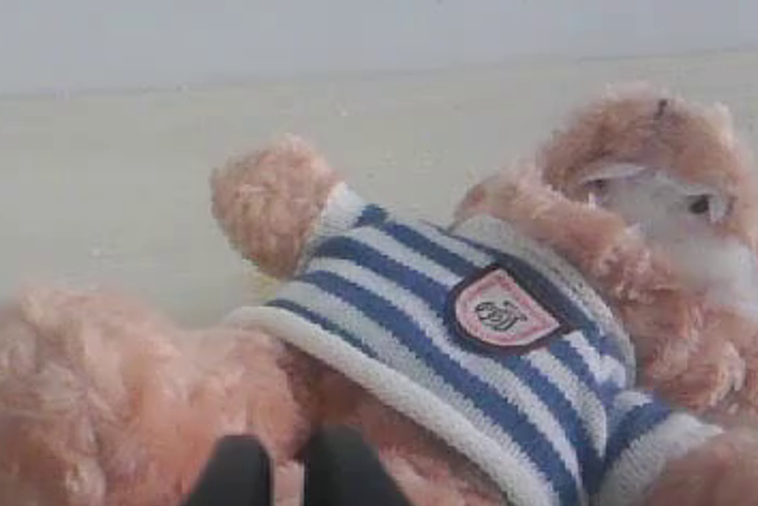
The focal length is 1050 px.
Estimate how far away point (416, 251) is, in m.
0.33
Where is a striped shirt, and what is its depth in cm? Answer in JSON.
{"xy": [467, 322], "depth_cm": 30.3}
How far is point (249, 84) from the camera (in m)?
0.70
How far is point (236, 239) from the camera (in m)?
0.37
